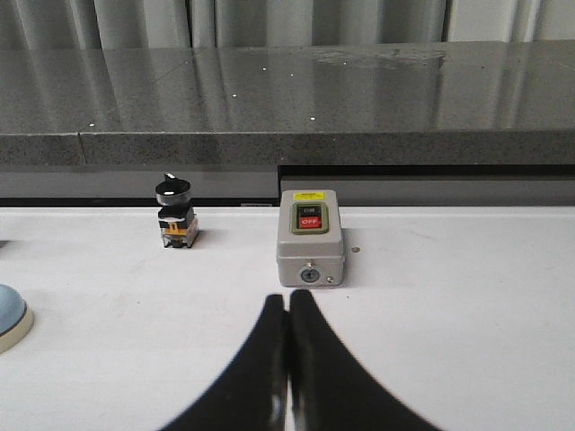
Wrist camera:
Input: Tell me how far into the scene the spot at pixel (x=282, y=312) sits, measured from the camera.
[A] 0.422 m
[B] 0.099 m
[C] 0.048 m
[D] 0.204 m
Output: B
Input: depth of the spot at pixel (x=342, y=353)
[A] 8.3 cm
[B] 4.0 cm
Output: A
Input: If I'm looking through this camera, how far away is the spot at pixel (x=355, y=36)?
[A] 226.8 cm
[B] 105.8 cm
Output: B
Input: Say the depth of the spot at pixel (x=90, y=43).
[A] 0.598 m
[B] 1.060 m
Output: B
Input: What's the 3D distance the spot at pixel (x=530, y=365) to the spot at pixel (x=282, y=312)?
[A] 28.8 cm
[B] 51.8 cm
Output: A
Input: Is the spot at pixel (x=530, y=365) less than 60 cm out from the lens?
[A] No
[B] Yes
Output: B
